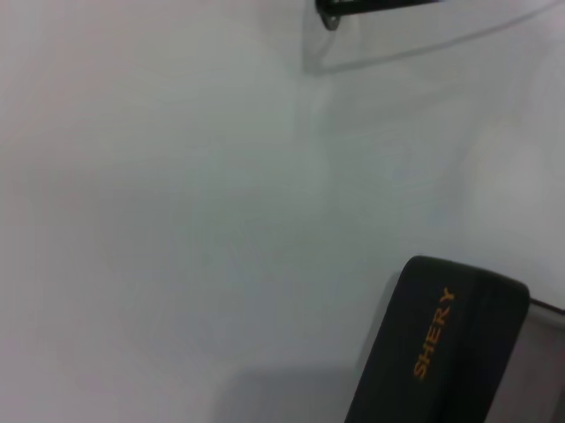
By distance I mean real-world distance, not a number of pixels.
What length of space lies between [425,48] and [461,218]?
0.293 ft

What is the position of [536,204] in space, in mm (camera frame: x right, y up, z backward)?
(128, 4, -267)

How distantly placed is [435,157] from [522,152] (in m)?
0.042

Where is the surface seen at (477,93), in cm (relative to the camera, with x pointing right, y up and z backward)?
(10.1, 6.1, -27.4)

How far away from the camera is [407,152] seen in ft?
0.899

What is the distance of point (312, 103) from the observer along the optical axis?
286mm

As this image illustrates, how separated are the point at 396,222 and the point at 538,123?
86 millimetres

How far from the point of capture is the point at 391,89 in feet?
0.914

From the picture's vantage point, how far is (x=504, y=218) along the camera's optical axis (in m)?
0.267

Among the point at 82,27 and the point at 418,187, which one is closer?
the point at 418,187

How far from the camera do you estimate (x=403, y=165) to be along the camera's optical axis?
10.76 inches

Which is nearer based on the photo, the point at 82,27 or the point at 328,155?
the point at 328,155

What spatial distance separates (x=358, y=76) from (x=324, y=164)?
0.050 m

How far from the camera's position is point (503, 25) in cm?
27.6

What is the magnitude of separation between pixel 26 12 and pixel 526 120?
30.2 centimetres

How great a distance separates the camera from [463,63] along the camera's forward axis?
0.276 meters

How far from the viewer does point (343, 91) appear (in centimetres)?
28.3

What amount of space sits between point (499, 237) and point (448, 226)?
0.025m

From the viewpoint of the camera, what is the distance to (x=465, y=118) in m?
0.274

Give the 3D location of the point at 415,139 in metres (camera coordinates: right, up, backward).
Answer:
(0.070, 0.038, -0.274)
